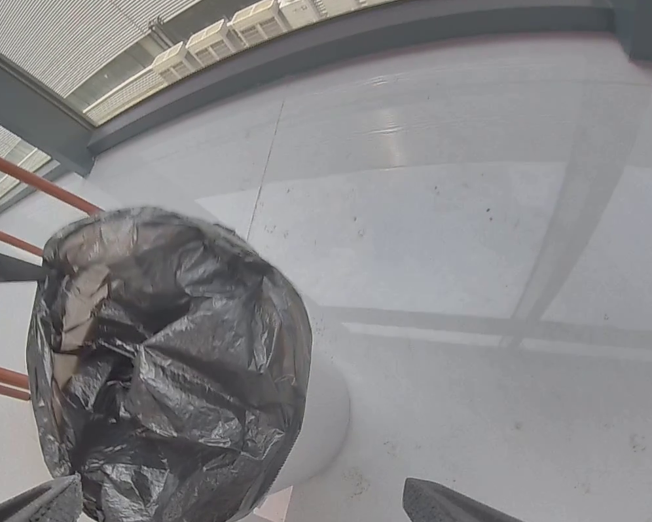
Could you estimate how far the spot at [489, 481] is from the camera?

The spot at [489, 481] is at a depth of 30.1 centimeters.

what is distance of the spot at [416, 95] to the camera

The distance between the lens and the spot at [416, 95] is 55.9 centimeters.

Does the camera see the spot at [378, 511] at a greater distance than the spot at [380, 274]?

No.

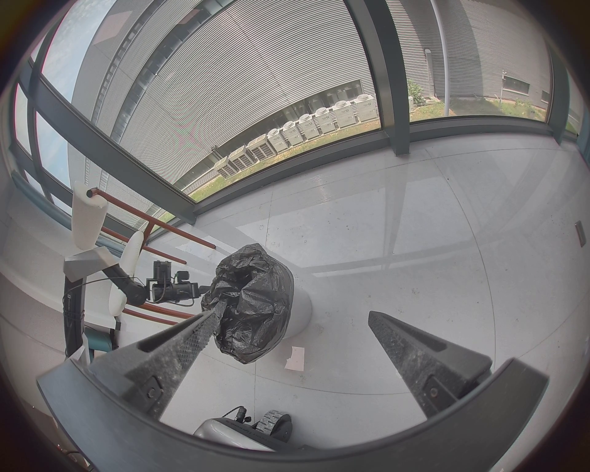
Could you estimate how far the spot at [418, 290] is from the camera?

The spot at [418, 290] is at a depth of 37.4 centimeters.

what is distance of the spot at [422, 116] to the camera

The distance between the lens and the spot at [422, 116] is 49.4 centimeters.

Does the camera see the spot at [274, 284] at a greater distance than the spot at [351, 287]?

No.

